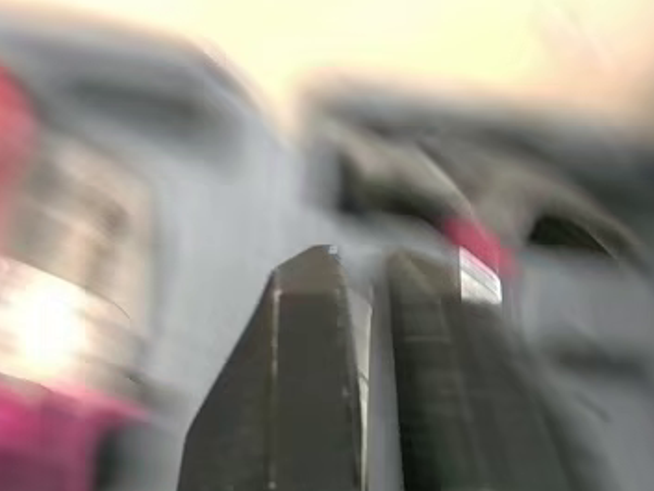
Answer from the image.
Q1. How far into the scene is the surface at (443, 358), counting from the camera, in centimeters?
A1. Approximately 6.7 centimeters.

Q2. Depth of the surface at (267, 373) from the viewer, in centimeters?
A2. It's about 6.5 centimeters away.

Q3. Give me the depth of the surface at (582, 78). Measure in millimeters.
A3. Its depth is about 237 millimeters.

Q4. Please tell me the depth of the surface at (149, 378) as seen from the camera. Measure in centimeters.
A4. It's about 13.0 centimeters away.

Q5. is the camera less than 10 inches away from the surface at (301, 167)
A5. Yes

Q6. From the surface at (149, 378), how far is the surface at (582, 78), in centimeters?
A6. I'd say 17.5 centimeters.

